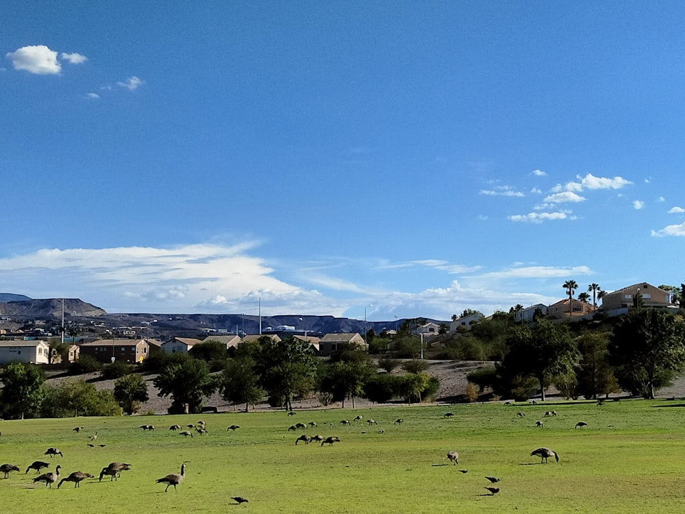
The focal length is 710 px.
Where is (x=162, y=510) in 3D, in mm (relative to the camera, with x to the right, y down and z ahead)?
(-4953, 6946, 19531)

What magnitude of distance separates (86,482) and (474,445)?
63.2 feet

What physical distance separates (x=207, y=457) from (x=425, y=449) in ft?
34.3

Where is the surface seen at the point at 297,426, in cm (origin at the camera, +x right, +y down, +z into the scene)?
(-330, 1248, 5238)

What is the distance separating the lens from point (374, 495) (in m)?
21.1

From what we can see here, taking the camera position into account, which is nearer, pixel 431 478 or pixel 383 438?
pixel 431 478

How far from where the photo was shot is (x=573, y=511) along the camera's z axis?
1805 cm

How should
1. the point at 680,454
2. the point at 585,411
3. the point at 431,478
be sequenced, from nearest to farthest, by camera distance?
1. the point at 431,478
2. the point at 680,454
3. the point at 585,411

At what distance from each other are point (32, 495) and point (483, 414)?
155 feet

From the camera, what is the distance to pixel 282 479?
997 inches

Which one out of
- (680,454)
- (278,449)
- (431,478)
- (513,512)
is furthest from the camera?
(278,449)

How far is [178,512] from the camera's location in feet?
63.1

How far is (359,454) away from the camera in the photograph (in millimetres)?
32969

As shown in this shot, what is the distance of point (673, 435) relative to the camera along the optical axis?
38594mm

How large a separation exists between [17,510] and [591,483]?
56.4ft

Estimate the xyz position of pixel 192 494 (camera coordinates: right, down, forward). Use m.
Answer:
(-4.71, 7.44, 22.30)

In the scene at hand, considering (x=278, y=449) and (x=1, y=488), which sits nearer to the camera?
(x=1, y=488)

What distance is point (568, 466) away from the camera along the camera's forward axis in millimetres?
26844

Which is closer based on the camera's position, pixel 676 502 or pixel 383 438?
pixel 676 502

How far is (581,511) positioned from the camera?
18.0m

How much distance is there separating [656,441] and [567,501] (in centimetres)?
1859

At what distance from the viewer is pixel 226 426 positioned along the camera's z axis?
198 ft

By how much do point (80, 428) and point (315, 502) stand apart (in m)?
46.1
